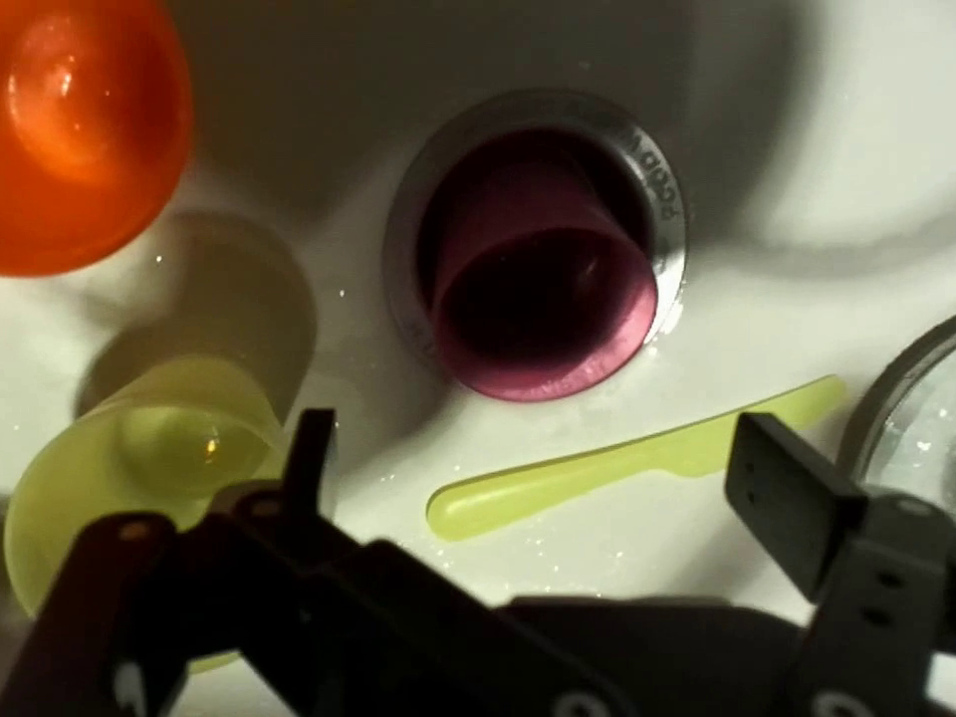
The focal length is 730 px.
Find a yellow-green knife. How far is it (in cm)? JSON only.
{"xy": [482, 504], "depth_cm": 28.6}
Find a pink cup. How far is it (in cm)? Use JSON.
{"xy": [544, 290], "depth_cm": 28.1}
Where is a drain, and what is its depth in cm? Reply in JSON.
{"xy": [567, 118], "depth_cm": 25.2}
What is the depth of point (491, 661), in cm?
7.5
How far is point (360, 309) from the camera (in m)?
0.26
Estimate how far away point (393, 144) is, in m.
0.25
